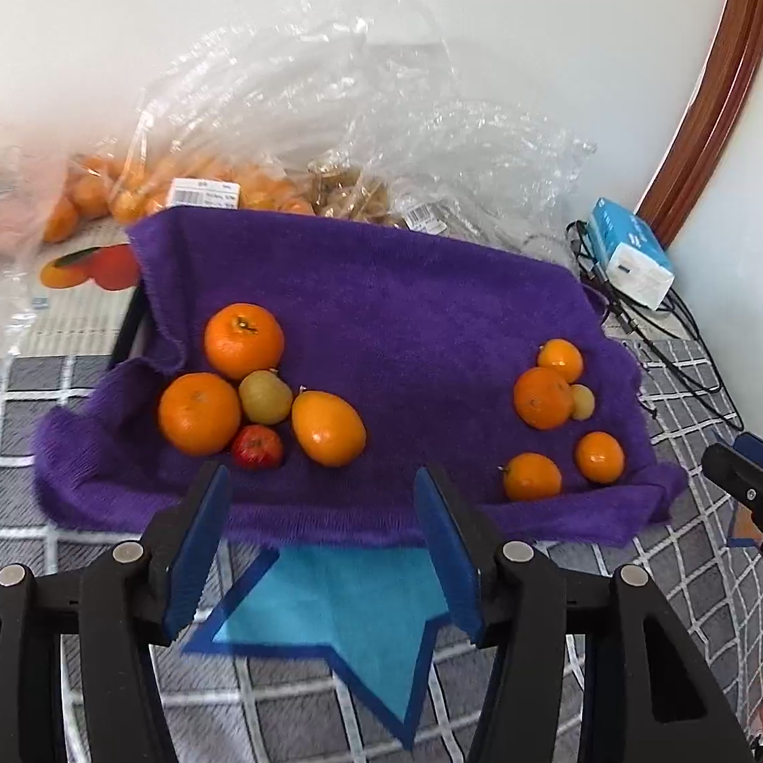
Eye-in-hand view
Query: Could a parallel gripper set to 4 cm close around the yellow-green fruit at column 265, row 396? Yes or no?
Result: Yes.
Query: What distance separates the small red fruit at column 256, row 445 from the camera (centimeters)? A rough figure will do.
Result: 19 cm.
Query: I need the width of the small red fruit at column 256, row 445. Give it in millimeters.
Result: 24 mm.
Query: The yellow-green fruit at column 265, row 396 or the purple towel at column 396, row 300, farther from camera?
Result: The purple towel.
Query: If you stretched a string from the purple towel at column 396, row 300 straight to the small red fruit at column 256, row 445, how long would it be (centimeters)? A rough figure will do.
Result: 15 cm.
